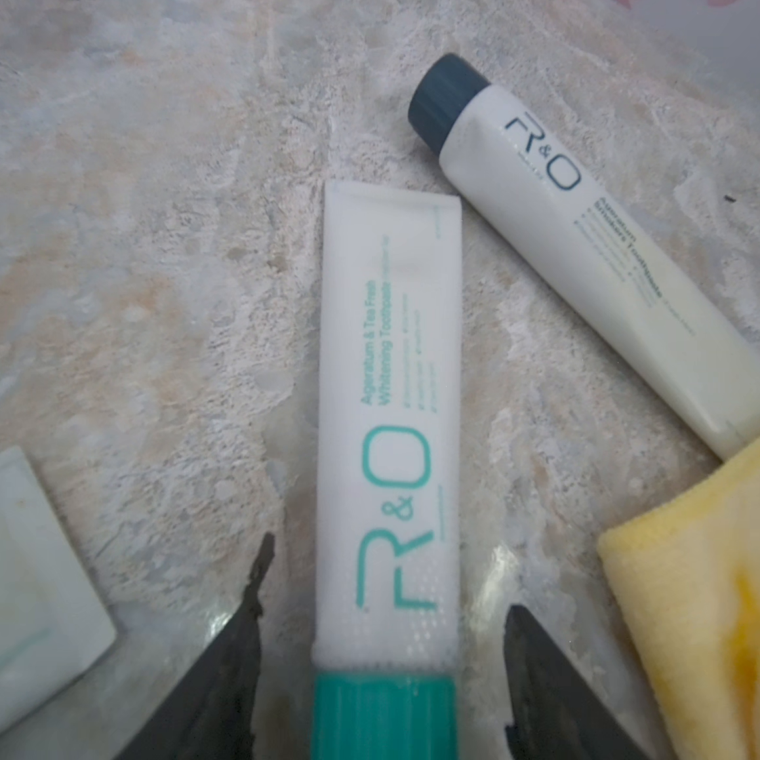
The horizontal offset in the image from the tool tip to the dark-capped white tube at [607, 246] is 7.2 cm to the right.
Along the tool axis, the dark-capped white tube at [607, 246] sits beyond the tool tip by 8.3 cm.
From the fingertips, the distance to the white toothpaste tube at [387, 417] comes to 4.0 cm.
